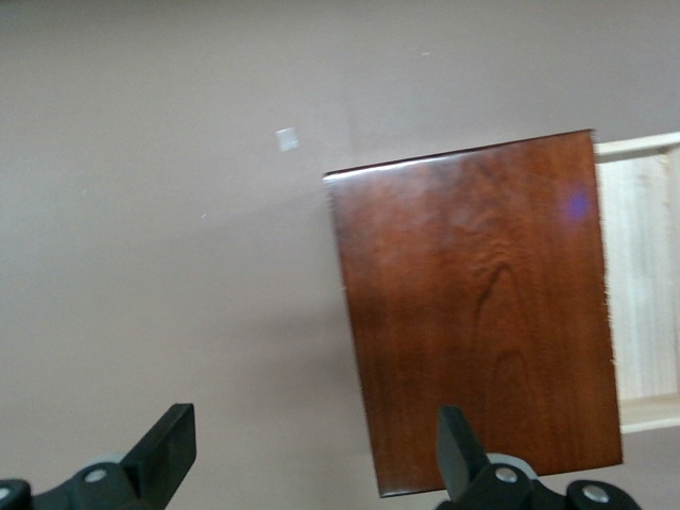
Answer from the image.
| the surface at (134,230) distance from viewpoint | 61.6 cm |
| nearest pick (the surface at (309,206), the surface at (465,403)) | the surface at (465,403) |
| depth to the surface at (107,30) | 58.1 cm |
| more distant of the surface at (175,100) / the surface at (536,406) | the surface at (175,100) |
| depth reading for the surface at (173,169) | 60.3 cm |
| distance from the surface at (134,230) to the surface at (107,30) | 28.5 cm |
